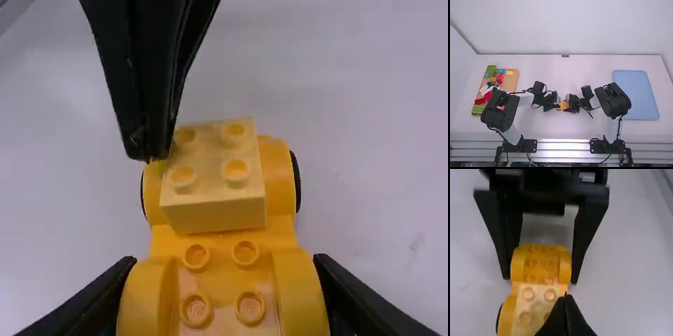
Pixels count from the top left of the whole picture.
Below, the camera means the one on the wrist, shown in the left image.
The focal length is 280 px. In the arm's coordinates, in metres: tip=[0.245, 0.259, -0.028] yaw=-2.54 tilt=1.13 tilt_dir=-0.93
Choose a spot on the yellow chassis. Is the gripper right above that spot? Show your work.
Yellow chassis: at (225, 242)
Where the gripper would land: (227, 272)
Error right in the image: about 0.000 m
Error up in the image: about 0.007 m
Image right, in the arm's axes = (cos(yaw), sin(yaw)) = (cos(-2.54), sin(-2.54)) = (-0.824, -0.566)
Image up, in the arm's axes = (-sin(yaw), cos(yaw)) = (0.566, -0.824)
Move = error right * image right + error up * image up = 0.000 * (-0.824, -0.566) + 0.007 * (0.566, -0.824) = (0.004, -0.006) m
Goal = tip + move = (0.245, 0.259) + (0.004, -0.006) = (0.249, 0.253) m
Distance to move = sqrt(0.004^2 + (-0.006)^2) = 0.007 m
Lined up (within 0.02 m)? 0.007 < 0.02, so yes
